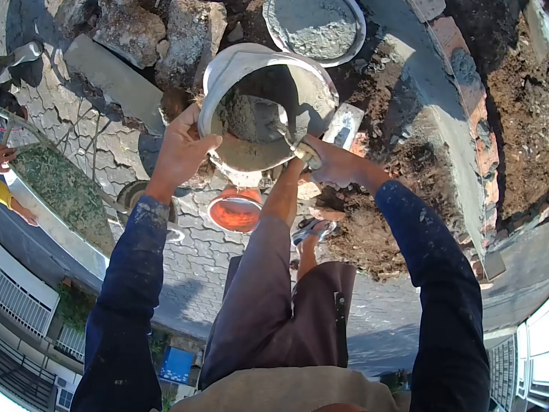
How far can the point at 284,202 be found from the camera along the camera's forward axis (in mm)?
651

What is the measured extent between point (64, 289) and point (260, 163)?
637.2 centimetres

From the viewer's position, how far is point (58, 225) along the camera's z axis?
0.81 metres

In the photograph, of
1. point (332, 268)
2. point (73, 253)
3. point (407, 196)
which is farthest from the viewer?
point (73, 253)

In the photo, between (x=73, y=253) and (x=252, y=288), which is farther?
(x=73, y=253)

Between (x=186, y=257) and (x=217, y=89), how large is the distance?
5.376ft

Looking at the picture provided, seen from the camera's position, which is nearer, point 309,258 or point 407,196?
point 407,196

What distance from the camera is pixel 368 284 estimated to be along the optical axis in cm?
162.3

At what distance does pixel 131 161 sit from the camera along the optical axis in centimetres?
104.1

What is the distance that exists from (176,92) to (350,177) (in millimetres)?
559

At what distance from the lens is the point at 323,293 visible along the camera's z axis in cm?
63.7

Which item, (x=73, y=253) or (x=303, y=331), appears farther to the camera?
(x=73, y=253)

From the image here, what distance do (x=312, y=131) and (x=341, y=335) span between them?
1.509 feet

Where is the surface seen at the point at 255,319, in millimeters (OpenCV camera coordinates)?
(-37, 240, 450)

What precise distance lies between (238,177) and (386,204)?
498mm

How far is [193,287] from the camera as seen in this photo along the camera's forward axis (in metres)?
2.17

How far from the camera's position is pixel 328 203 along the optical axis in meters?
1.07

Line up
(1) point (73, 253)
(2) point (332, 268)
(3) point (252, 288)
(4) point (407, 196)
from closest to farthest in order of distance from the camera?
(4) point (407, 196)
(3) point (252, 288)
(2) point (332, 268)
(1) point (73, 253)

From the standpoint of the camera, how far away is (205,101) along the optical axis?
0.27 metres

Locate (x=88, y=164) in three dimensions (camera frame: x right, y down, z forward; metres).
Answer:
(-1.070, -0.247, 1.017)

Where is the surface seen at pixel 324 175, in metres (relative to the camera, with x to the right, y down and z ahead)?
(0.092, -0.056, 0.416)

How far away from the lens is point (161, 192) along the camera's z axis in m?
0.29

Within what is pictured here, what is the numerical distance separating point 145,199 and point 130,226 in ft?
0.14
